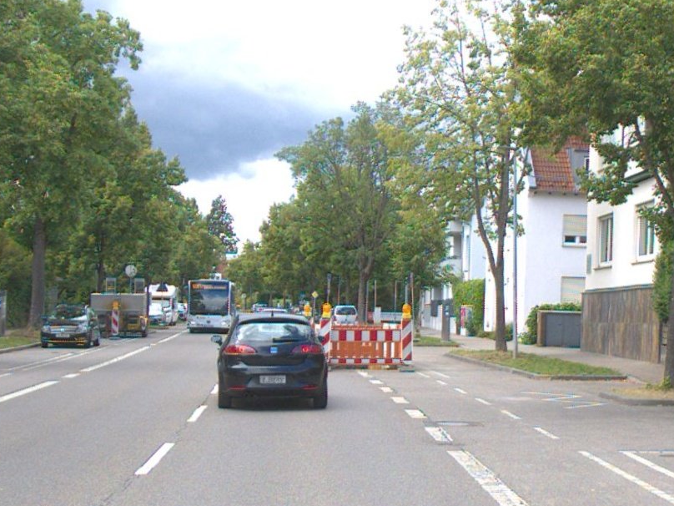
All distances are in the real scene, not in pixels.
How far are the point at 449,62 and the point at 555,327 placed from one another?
599 inches

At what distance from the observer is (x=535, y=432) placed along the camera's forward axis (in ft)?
56.6

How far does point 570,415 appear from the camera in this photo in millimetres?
20090

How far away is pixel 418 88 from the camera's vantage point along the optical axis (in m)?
43.7

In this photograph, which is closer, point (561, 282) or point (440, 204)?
point (440, 204)

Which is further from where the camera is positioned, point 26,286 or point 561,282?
point 26,286

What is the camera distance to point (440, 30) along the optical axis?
138 feet

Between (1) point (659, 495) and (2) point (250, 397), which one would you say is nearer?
(1) point (659, 495)

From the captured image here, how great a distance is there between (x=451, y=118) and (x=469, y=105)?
67 centimetres

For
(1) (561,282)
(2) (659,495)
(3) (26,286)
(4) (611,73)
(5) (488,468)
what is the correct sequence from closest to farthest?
(2) (659,495) → (5) (488,468) → (4) (611,73) → (1) (561,282) → (3) (26,286)

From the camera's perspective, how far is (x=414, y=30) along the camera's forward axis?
42.7 meters

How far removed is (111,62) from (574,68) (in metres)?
41.7

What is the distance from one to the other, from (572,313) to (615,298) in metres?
12.5

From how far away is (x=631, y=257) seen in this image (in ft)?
131

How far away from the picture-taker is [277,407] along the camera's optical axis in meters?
21.5

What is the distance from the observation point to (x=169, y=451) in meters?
14.8

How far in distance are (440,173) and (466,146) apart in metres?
1.11

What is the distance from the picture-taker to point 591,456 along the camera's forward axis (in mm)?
14558

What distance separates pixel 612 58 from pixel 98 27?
3993 centimetres

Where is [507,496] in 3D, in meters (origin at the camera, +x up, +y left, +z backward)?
(-1.96, -1.44, -11.28)

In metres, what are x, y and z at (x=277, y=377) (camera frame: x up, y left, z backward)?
(-1.78, 0.89, -20.12)

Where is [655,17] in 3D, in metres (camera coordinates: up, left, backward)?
(3.73, -5.29, -22.41)

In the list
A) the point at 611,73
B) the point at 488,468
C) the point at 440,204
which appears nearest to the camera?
the point at 488,468
